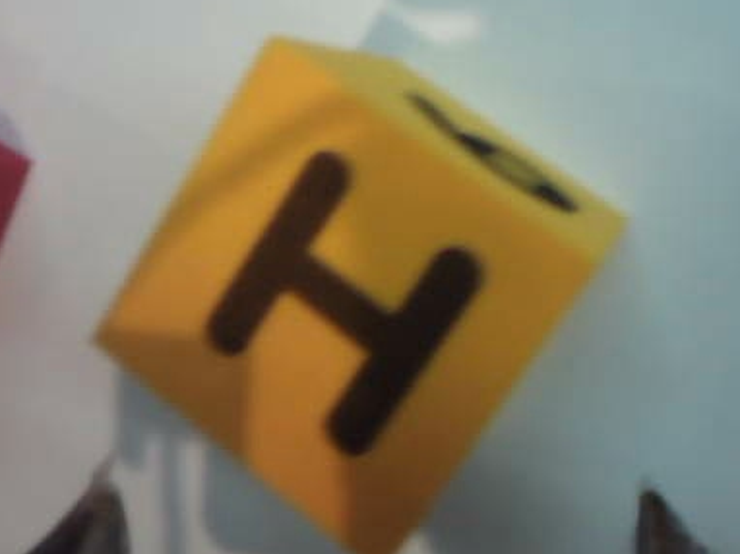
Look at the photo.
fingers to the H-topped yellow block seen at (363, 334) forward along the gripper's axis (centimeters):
1.4
